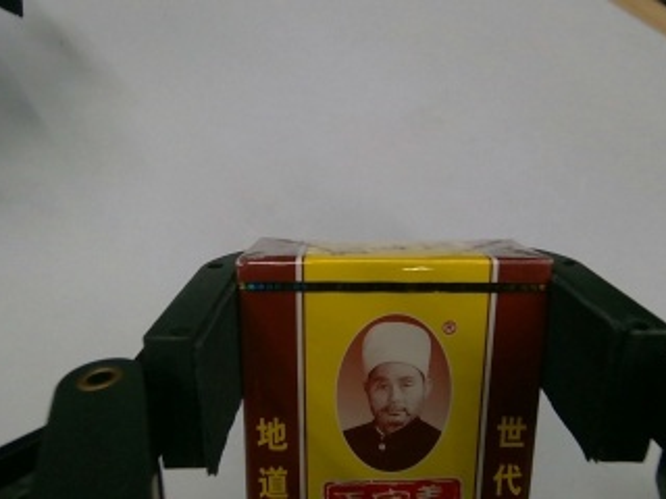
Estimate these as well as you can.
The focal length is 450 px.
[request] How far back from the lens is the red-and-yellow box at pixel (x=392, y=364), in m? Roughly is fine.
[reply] 0.08 m
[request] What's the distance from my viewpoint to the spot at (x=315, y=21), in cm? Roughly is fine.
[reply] 32 cm
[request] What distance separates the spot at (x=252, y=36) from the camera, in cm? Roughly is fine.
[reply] 31 cm
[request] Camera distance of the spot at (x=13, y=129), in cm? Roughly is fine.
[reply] 26 cm
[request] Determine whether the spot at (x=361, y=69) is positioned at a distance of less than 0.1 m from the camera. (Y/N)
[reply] N
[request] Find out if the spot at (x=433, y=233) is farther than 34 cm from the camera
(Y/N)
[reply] N
